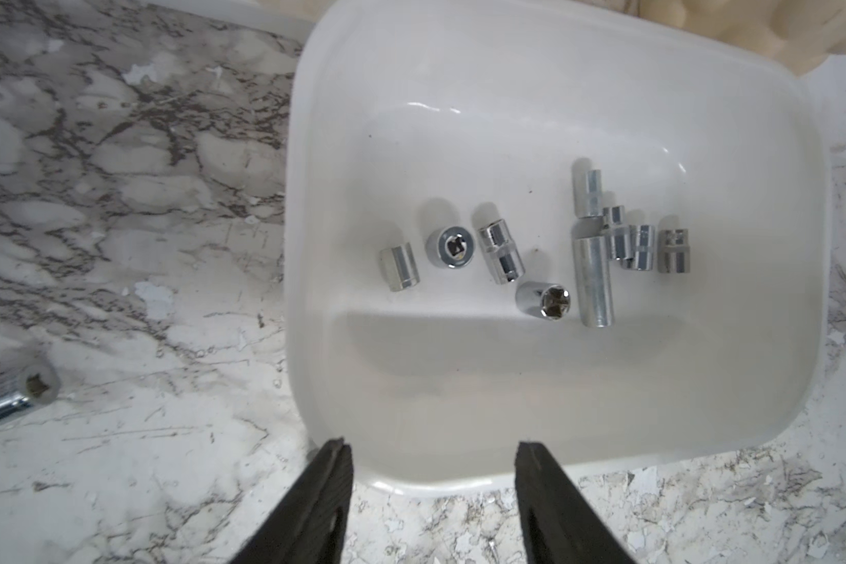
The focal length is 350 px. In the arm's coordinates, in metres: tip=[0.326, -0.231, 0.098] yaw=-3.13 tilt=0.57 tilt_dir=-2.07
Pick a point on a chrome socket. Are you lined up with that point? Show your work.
Chrome socket: pixel (504, 261)
Going straight down, the gripper lands at: (383, 373)
Gap right in the picture ~ 0.067 m
Gap up in the picture ~ 0.052 m
Picture right, in the arm's axes = (cos(yaw), sin(yaw)) = (cos(-3.13), sin(-3.13)) = (-1.000, -0.012)
Picture up, in the arm's axes = (-sin(yaw), cos(yaw)) = (0.012, -1.000)
Move = gap right * picture right + gap up * picture up = 0.067 * (-1.000, -0.012) + 0.052 * (0.012, -1.000) = (-0.066, -0.053) m
Target = tip + move = (0.326, -0.231) + (-0.066, -0.053) = (0.260, -0.284) m
Distance to move = sqrt((-0.066)**2 + (-0.053)**2) = 0.085 m
Lined up (within 0.02 m)? 0.085 >= 0.02, so no
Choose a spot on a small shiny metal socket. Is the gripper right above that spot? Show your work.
Small shiny metal socket: pixel (542, 300)
Going straight down, the gripper lands at: (383, 373)
Gap right in the picture ~ 0.076 m
Gap up in the picture ~ 0.033 m
Picture right, in the arm's axes = (cos(yaw), sin(yaw)) = (cos(-3.13), sin(-3.13)) = (-1.000, -0.012)
Picture up, in the arm's axes = (-sin(yaw), cos(yaw)) = (0.012, -1.000)
Move = gap right * picture right + gap up * picture up = 0.076 * (-1.000, -0.012) + 0.033 * (0.012, -1.000) = (-0.076, -0.034) m
Target = tip + move = (0.326, -0.231) + (-0.076, -0.034) = (0.250, -0.265) m
Distance to move = sqrt((-0.076)**2 + (-0.034)**2) = 0.083 m
Lined up (within 0.02 m)? 0.083 >= 0.02, so no
